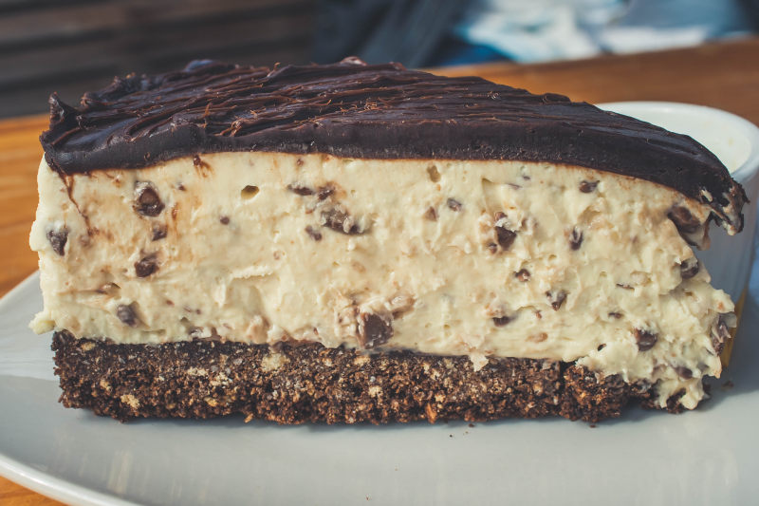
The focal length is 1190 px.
object length the cream cheese filling: 0.122 m
distance camera to the cream cheese filling: 0.209 m
physical length of the cake dessert: 0.118 m
the cake dessert z distance from camera: 0.208 m
the crumbly cake base estimated length: 0.113 m
